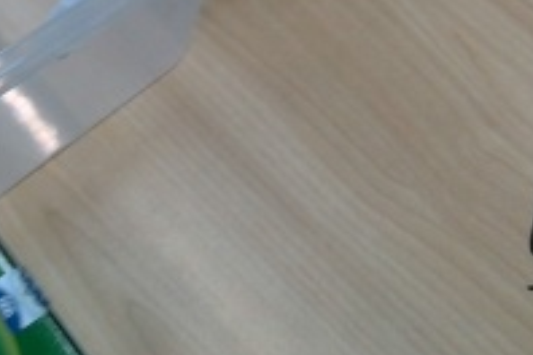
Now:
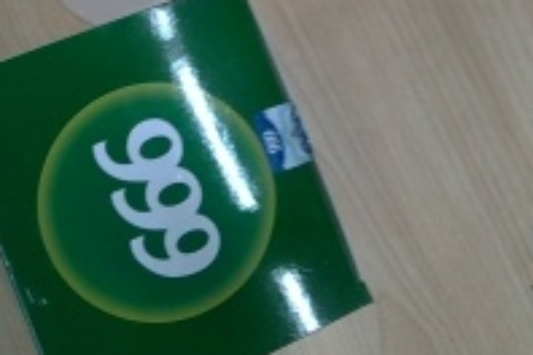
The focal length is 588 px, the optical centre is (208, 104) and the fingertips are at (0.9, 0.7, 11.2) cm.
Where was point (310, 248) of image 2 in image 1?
out of view
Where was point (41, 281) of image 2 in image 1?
out of view
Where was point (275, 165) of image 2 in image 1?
[13, 326]
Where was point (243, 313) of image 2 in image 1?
out of view
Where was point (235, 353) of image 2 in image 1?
out of view
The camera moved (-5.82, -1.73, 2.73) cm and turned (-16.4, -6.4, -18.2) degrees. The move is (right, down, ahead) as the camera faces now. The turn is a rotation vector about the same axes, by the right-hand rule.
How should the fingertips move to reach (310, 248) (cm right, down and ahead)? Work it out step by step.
In image 1: out of view, so can't triangulate
Estimated depth ≈ 13.8 cm
Right of the camera = (x − centre x) × depth ÷ focal length = (310 − 208) × 13.8 ÷ 588 = 2.4 cm
Down from the camera = (y − centre y) × depth ÷ focal length = (248 − 104) × 13.8 ÷ 588 = 3.4 cm
Offset = (right, down, depth) − fingertips = (2.4, 3.4, 13.8) − (0.9, 0.7, 11.2) = (1.5, 2.7, 2.6) cm
Between the fingers? no
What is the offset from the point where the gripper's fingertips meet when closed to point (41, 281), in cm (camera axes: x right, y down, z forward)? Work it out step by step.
In image 1: out of view, so can't triangulate
Estimated depth ≈ 12.9 cm
Right of the camera = (x − centre x) × depth ÷ focal length = (41 − 208) × 12.9 ÷ 588 = -3.7 cm
Down from the camera = (y − centre y) × depth ÷ focal length = (281 − 104) × 12.9 ÷ 588 = 3.9 cm
Offset = (right, down, depth) − fingertips = (-3.7, 3.9, 12.9) − (0.9, 0.7, 11.2) = (-4.6, 3.2, 1.7) cm
Between the fingers? no
